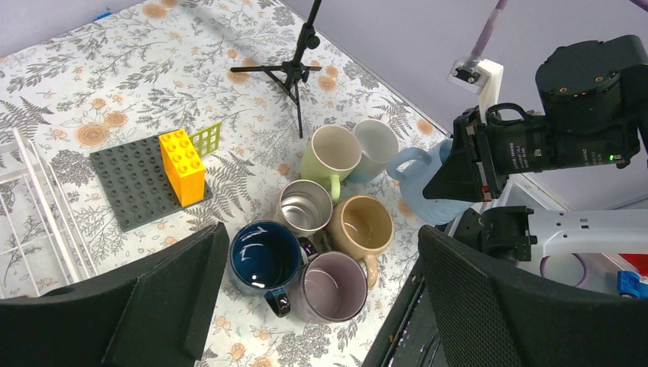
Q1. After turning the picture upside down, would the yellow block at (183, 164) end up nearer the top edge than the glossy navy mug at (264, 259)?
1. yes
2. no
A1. 2. no

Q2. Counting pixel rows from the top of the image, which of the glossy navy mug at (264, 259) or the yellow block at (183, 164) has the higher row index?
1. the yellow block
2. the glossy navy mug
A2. 2. the glossy navy mug

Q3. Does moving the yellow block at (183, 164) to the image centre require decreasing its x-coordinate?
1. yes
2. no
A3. 2. no

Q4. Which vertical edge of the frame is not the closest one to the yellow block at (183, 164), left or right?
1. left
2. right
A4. 2. right

